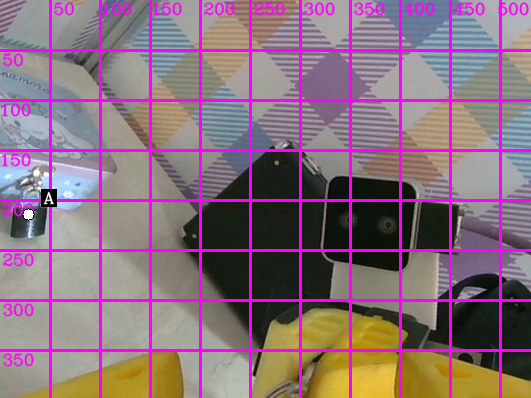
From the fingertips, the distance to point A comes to 15.6 inches.
